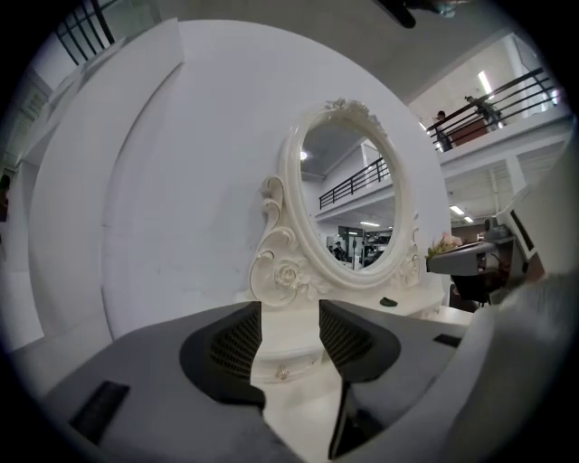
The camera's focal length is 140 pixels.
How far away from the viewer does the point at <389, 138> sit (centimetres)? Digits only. 43.9
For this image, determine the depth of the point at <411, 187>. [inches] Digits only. 18.2
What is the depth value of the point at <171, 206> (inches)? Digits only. 11.6
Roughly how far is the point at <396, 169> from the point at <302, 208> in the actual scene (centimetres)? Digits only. 50.6
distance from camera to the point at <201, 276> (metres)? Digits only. 0.303
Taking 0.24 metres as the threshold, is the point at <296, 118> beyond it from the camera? Yes
